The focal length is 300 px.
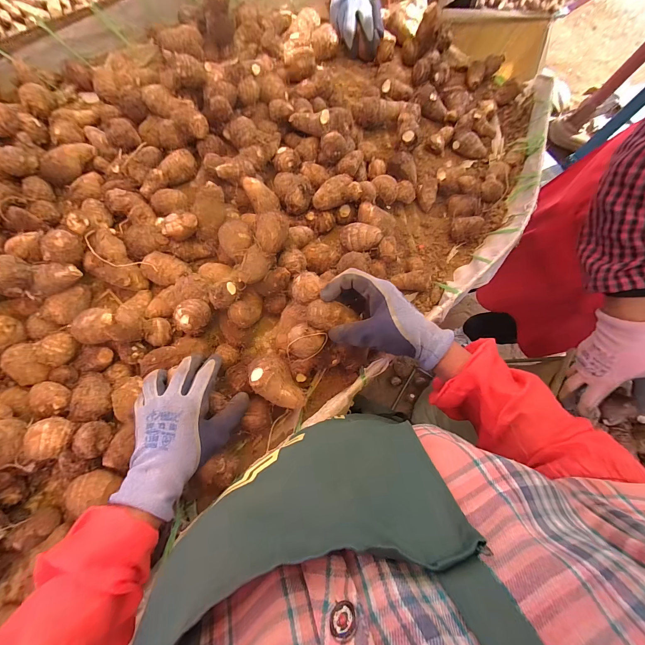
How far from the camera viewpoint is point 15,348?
38.1cm

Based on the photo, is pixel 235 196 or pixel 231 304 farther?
pixel 235 196

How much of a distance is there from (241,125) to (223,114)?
0.04 m

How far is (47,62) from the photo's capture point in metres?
0.53

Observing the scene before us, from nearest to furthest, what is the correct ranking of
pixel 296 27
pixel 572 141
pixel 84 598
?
1. pixel 84 598
2. pixel 296 27
3. pixel 572 141

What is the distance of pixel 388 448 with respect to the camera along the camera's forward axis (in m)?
0.23

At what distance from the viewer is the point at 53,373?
401mm

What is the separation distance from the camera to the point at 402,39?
0.67 m

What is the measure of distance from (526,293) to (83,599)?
949mm

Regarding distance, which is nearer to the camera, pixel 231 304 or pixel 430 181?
pixel 231 304

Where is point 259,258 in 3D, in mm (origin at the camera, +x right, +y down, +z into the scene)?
(-87, -88, 406)

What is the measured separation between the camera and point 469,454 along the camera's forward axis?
0.21m

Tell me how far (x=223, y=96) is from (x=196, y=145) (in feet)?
0.30

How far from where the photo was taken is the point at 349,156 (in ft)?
1.63

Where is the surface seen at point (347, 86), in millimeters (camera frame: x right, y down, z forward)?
(53, -506, 635)

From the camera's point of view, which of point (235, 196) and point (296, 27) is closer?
point (235, 196)

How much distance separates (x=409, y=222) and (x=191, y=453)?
19.62 inches

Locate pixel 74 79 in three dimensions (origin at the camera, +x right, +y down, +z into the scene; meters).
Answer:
(-0.457, -0.448, 0.541)

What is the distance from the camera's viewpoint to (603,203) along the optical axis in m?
0.41

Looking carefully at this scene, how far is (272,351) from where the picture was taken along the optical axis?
1.506ft

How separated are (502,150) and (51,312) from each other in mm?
839

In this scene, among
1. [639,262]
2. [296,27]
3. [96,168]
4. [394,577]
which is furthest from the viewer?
[296,27]

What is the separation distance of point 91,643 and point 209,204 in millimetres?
480
